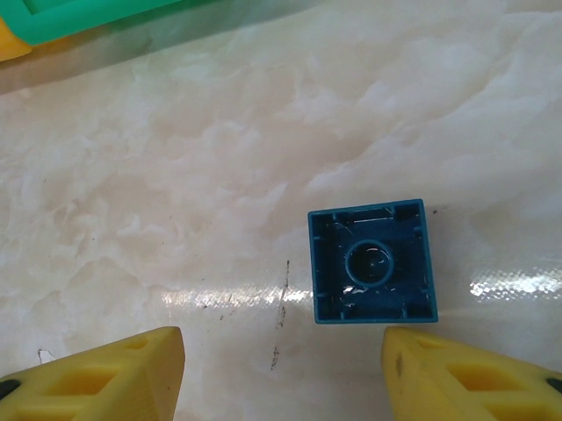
<question>How much distance separates the camera from the upturned blue square brick located at x=371, y=261?</question>
<answer>10.0 centimeters</answer>
<question>What is the distance between the upturned blue square brick located at x=371, y=261 and the point at x=215, y=379, measured point to point?</question>
<answer>7.5 centimeters</answer>
<question>Is the point at x=215, y=379 nearer to the camera than the point at x=14, y=293, or the other way round?</question>
<answer>the point at x=215, y=379</answer>
<question>How much more depth does the point at x=25, y=232 have than the point at x=203, y=355?</question>
<answer>4.6 centimeters</answer>
<question>Depth estimate for the point at x=533, y=362, please.</question>
<answer>9.5 centimeters</answer>
<question>Depth of the point at x=183, y=139 from the viewer?</question>
<answer>15.0 centimeters</answer>
<question>Tell me the distance between the point at x=183, y=139 and the point at x=25, y=232.</question>
<answer>10.3 centimeters</answer>
